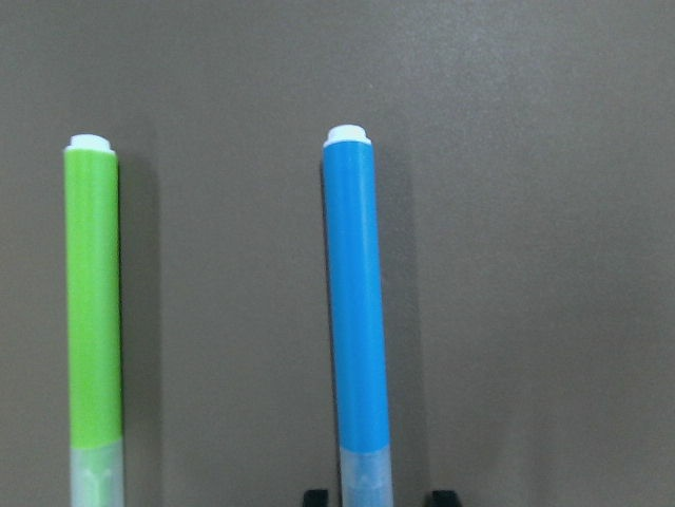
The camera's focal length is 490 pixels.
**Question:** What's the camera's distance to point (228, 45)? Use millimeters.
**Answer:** about 159 mm

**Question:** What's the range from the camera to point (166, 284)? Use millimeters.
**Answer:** about 156 mm

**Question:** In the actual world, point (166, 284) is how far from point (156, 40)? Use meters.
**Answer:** about 0.080 m

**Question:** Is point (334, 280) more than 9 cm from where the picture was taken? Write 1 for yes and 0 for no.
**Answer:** 1

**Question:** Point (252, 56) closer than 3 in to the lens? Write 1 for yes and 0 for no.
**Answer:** 0

